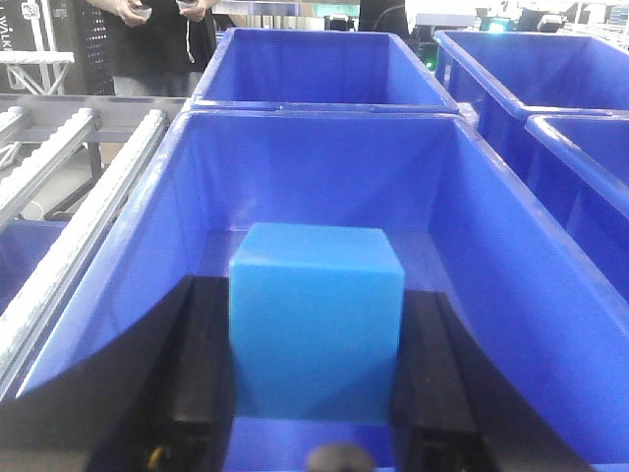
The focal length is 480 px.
Estimate the distance that separates the spot at pixel 148,325 and the spot at pixel 350,273. I need it in cm.
=> Approximately 3.9 cm
What is the Euclidean distance between the spot at pixel 486,291 and the spot at pixel 308,286, in cm?
=> Approximately 43.7 cm
Could you check which is nearer to the camera, the spot at pixel 486,291 or the spot at pixel 513,442?
=> The spot at pixel 513,442
is the spot at pixel 308,286 closer than 5 cm to the camera
Yes or no?
=> No
Please report the distance between the lens and the spot at pixel 431,327. I need it in cm.
=> Approximately 9.7 cm
how far is the spot at pixel 431,327 from the spot at pixel 282,249 in real life
I need it in cm.
=> Approximately 3.4 cm
